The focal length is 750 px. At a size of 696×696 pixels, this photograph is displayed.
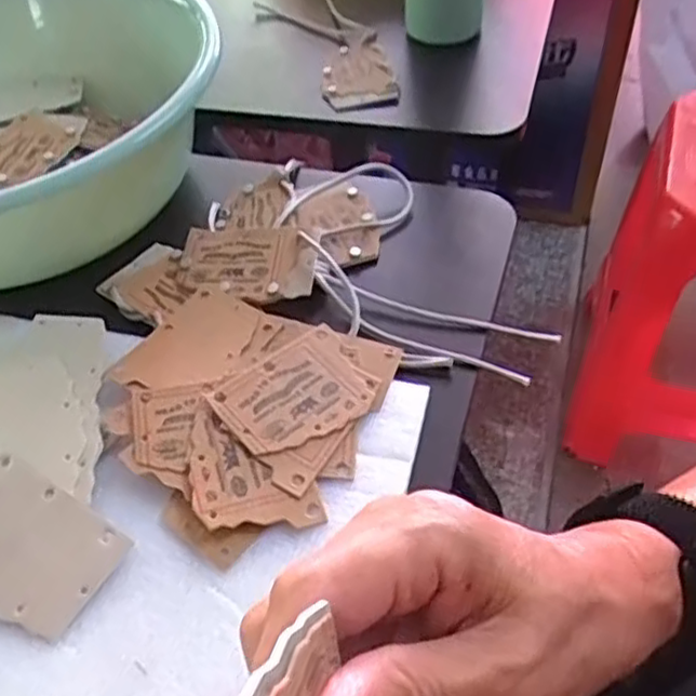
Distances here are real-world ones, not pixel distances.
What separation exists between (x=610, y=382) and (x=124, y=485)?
89.4cm

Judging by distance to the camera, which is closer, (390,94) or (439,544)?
(439,544)

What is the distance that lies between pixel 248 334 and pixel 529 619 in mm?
250

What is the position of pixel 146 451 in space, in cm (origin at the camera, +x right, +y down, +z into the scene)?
(-9.6, 4.9, 35.7)

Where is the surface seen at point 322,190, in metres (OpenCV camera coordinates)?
(-0.017, -0.108, 0.513)

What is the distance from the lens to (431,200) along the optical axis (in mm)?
506

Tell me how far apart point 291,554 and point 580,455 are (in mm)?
966

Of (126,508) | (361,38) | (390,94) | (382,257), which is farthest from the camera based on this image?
(361,38)

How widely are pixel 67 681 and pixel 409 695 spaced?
18.5 cm

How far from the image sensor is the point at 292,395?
374 mm

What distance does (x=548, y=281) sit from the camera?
156.2cm

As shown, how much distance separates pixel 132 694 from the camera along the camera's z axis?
11.59 inches

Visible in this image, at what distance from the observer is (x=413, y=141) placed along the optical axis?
57.7 cm

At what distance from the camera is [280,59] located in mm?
673

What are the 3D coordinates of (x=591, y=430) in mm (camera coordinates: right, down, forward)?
(379, 129, 1164)

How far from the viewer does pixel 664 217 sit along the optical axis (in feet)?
3.093

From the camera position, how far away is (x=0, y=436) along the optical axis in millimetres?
368

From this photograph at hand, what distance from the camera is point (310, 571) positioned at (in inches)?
7.34

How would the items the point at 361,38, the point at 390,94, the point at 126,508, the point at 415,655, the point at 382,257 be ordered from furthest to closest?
1. the point at 361,38
2. the point at 390,94
3. the point at 382,257
4. the point at 126,508
5. the point at 415,655

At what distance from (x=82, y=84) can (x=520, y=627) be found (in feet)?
1.856

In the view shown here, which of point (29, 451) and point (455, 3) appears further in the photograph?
point (455, 3)

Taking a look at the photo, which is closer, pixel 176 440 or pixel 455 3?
pixel 176 440

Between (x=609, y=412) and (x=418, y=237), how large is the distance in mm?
751
